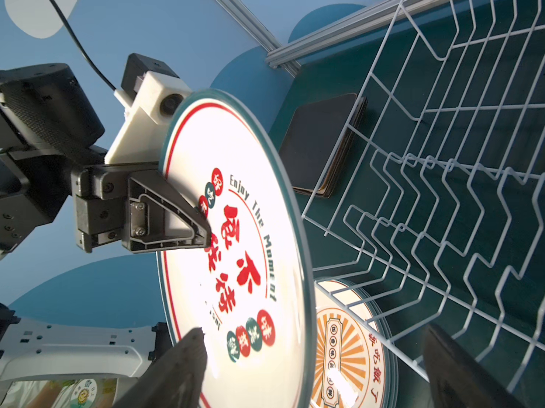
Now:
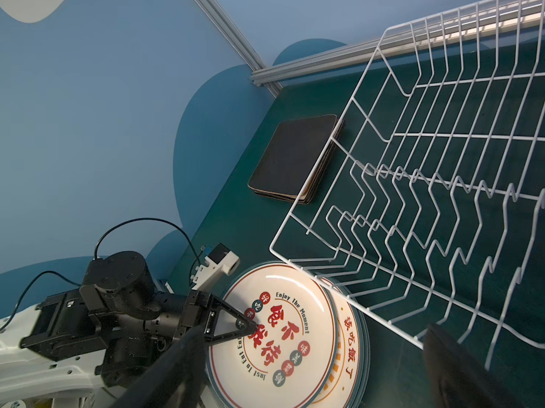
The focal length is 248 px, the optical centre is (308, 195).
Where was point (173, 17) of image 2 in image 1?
[179, 6]
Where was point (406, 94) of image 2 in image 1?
[440, 58]
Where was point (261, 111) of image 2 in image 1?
[281, 94]
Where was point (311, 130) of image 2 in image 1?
[329, 113]
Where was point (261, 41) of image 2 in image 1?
[273, 17]
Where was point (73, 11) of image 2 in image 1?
[83, 18]
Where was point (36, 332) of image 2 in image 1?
moved
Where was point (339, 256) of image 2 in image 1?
[362, 259]
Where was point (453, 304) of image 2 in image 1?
[502, 326]
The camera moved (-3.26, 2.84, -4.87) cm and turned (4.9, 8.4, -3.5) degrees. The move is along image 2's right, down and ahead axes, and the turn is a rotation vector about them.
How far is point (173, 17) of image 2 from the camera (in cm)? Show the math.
Match in image 1: (179, 6)
Lens distortion: small, but non-square pixels can throw off triangulation
Estimated depth ≈ 68.8 cm
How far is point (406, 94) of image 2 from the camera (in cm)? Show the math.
Match in image 1: (440, 58)
Lens distortion: small, but non-square pixels can throw off triangulation
Estimated depth ≈ 50.7 cm
